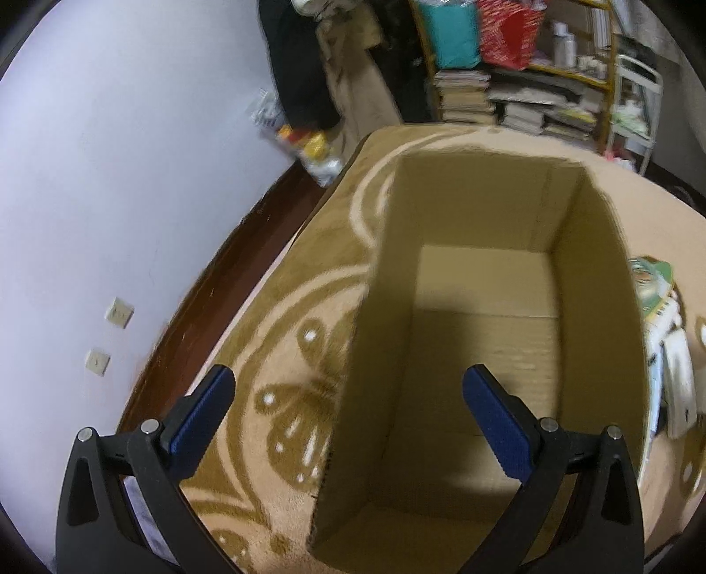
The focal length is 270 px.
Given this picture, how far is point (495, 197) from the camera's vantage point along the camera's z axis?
0.179 meters

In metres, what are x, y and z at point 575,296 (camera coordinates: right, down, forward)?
(0.172, 0.007, 0.155)

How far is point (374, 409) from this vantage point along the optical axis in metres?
0.144

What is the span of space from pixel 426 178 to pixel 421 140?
10.98 inches

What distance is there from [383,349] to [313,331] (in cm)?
13.0

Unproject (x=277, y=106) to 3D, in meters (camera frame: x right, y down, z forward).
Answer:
(-0.259, -0.650, 0.795)

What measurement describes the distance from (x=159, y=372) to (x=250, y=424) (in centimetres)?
90.9

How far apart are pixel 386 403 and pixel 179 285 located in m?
0.971

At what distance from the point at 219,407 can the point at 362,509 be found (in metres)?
0.143

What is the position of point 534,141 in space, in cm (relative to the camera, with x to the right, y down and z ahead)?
(29.2, -23.1, 31.1)

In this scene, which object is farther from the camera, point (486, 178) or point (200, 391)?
point (486, 178)

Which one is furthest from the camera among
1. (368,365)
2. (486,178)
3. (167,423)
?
(486,178)

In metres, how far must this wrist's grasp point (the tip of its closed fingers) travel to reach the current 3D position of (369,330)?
0.017

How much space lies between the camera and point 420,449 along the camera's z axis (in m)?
0.172

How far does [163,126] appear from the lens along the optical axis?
2.021 feet

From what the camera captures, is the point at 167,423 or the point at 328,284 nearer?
the point at 167,423

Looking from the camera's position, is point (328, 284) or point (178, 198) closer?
point (328, 284)

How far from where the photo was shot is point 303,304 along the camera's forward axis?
0.959 feet

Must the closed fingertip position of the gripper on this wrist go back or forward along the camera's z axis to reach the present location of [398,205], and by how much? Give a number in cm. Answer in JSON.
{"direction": "forward", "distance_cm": 4.0}

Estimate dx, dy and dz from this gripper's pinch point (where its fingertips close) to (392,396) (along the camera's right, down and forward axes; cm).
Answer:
(3.0, 4.2, 5.0)

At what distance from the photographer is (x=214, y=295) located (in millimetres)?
1001

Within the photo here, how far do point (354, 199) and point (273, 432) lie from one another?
0.996 feet

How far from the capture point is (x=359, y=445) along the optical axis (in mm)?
127

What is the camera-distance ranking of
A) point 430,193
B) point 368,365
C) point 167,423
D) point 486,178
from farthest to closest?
point 430,193
point 486,178
point 368,365
point 167,423

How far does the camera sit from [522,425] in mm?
61

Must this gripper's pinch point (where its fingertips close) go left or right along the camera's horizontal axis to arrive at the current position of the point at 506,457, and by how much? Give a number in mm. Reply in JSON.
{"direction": "right", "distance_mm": 49}

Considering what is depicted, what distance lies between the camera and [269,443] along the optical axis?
8.68 inches
